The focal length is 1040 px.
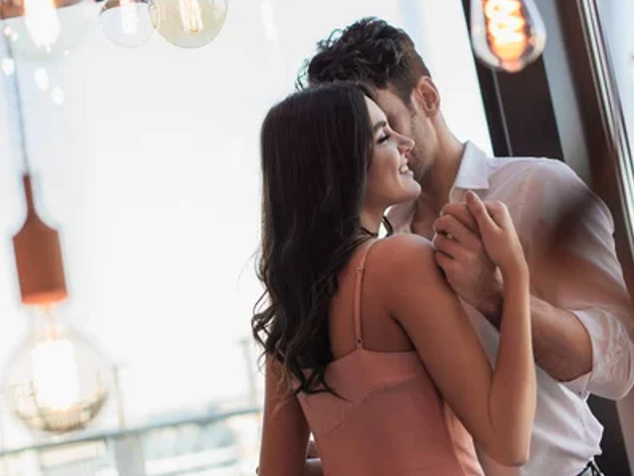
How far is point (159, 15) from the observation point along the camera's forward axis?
118cm

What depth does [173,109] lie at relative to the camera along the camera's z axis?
218 centimetres

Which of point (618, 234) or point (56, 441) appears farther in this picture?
point (56, 441)

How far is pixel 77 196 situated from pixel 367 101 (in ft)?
3.90

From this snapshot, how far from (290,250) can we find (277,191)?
7cm

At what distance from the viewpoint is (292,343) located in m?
1.16

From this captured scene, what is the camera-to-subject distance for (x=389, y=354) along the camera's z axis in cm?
111

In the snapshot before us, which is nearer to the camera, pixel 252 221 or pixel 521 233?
pixel 521 233

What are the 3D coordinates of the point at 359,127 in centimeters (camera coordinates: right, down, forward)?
(5, -12, 116)

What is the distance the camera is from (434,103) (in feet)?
5.14

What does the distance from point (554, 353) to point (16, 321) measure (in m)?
1.40

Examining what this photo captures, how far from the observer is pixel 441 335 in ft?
3.45

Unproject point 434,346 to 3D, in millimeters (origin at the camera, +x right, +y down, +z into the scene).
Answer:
(118, 109, 1056)

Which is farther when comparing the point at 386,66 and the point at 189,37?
the point at 386,66

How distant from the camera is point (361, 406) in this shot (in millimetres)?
1122

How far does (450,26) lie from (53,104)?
2.85 feet

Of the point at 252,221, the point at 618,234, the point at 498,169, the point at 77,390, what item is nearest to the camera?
the point at 618,234

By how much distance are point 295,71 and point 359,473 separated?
113 centimetres

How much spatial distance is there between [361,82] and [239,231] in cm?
71

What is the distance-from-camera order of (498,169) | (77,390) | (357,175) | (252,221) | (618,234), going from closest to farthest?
(618,234) < (77,390) < (357,175) < (498,169) < (252,221)

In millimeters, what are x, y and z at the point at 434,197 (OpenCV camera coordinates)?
(179, -61, 1595)

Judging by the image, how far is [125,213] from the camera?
2.21 metres

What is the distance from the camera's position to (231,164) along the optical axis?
2162 millimetres
